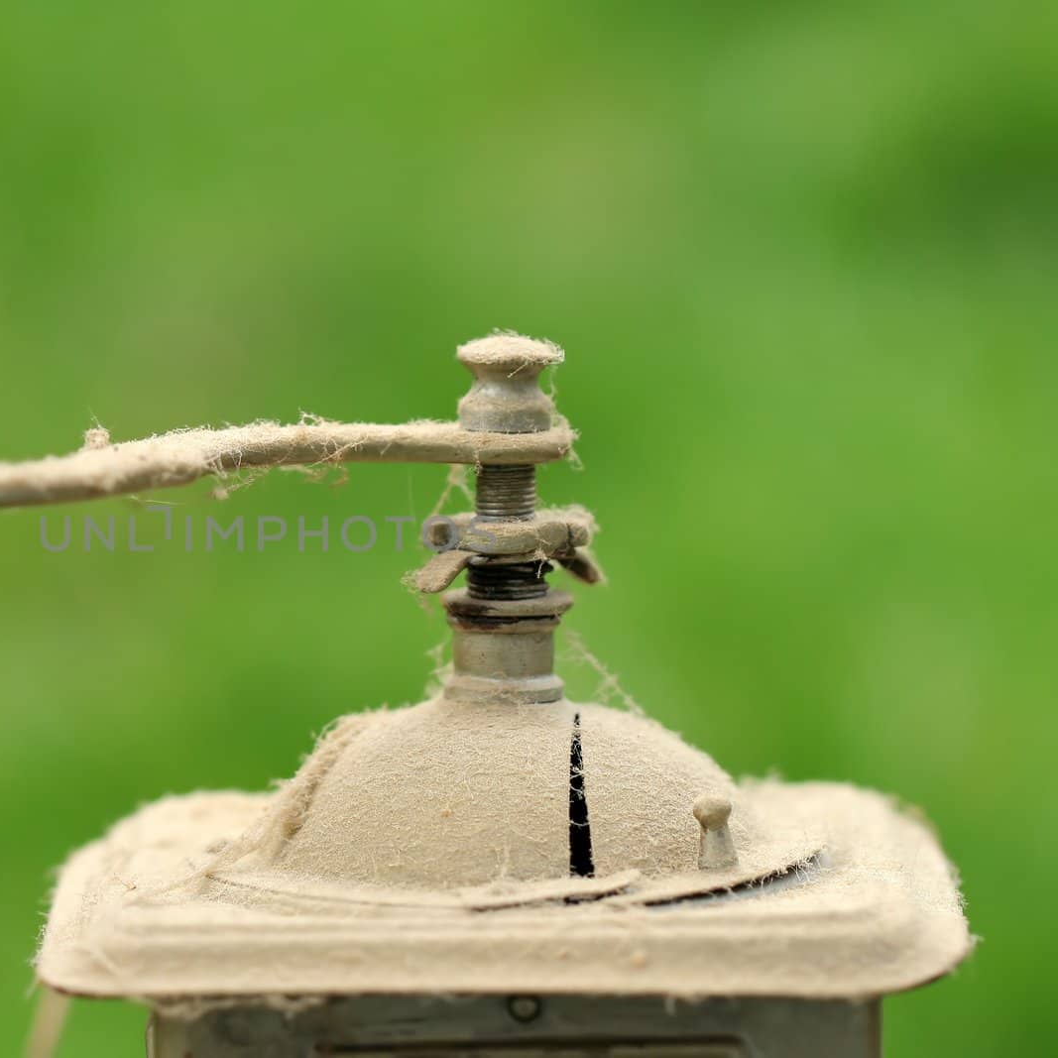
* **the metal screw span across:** 1.3 centimeters
